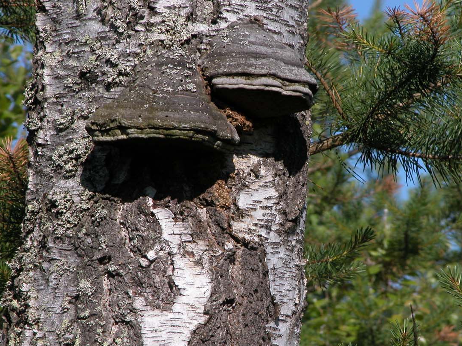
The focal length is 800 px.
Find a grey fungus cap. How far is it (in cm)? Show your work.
Location: (164, 107)
Edges: (98, 108), (216, 107)
Size in the image = sqrt((216 - 98)^2 + (108 - 107)^2) = 118 px
True size ≈ 11.0 cm
Distance = focal length * true size / size in the image = 800 * 11.0 / 118 = 74.6 cm
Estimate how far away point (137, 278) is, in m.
0.772
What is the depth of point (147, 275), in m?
0.775
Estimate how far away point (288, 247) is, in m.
0.874
